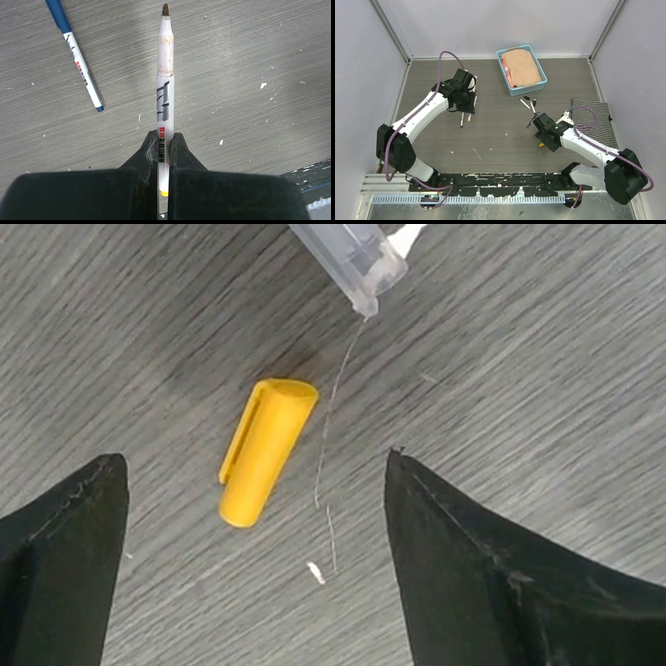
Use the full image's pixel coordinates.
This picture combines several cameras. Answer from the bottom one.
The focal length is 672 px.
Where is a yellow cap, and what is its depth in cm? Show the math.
Pixel: (266, 452)
Opposite edges: (232, 435), (286, 462)
Apparent span = √((286 - 232)² + (462 - 435)²) = 60 px
True span ≈ 1.5 cm
Distance from the camera = focal length · true span / apparent span = 672 · 1.5 / 60 = 16.8 cm
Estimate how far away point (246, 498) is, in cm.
16.8
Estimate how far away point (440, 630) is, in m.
0.102
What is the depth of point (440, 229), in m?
0.144
